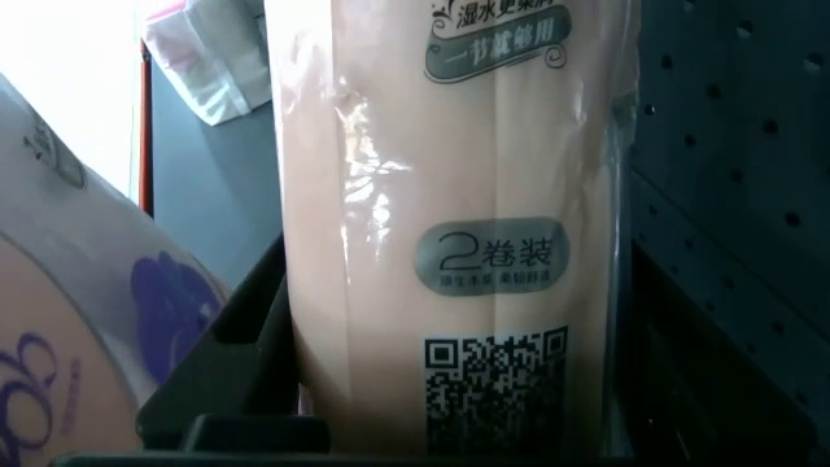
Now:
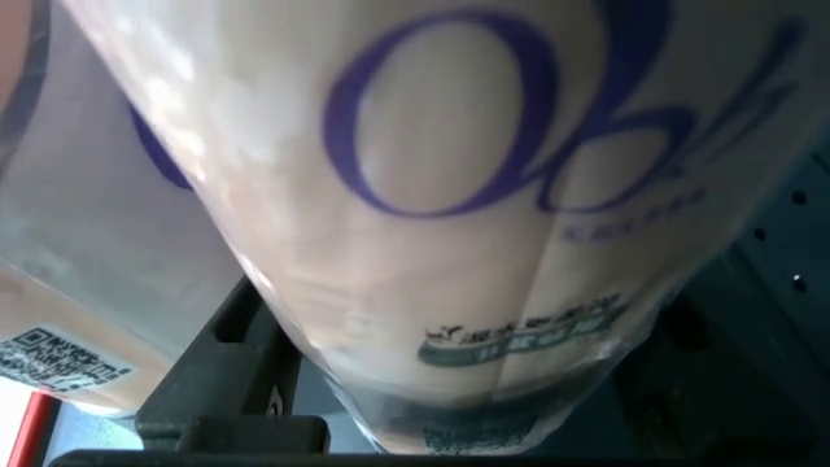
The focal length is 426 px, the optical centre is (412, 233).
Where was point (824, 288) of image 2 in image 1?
[775, 362]
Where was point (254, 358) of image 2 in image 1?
on the gripper
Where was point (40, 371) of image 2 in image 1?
out of view
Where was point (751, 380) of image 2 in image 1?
on the gripper
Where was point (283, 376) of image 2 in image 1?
on the gripper
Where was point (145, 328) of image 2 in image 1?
out of view
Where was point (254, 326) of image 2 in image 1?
on the gripper
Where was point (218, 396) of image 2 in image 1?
on the gripper
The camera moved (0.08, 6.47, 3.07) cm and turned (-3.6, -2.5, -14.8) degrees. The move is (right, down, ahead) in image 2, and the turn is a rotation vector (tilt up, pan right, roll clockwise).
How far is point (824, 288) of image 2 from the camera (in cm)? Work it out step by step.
Same point in image 1: (775, 362)
Lens distortion: small
Corrected for the turn = (775, 362) rotated by (3.6, 2.5, 14.8) degrees = (756, 429)
Parallax in y = 429 − 288 = 141 px
Pixels from centre = 429 − 233 = 196 px
Depth = (focal length × move down − pixels from centre × move ahead) / parallax = (426 × 6.47 − 196 × 3.07) / 141 = (2756.22 − 601.72) / 141 = 2154.5 / 141 = 15.3 cm
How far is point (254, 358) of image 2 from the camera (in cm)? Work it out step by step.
Same point in image 1: it moves with the camera, so can't triangulate
Depth ≈ 7.9 cm
